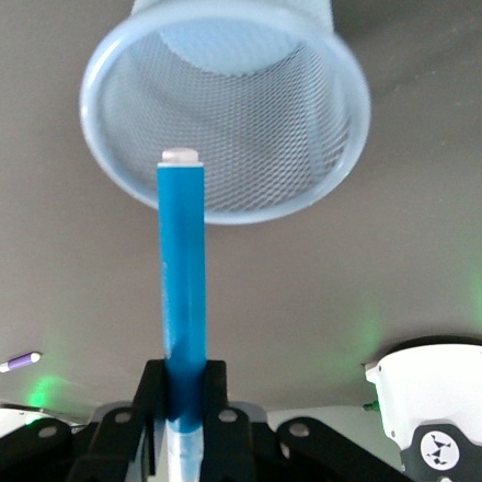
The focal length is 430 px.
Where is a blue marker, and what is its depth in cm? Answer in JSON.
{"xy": [181, 273], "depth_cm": 13.3}
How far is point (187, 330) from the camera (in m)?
0.139
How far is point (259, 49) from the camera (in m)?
0.205
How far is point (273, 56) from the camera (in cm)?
20.8
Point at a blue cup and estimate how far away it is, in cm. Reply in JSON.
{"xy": [224, 108], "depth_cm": 20.3}
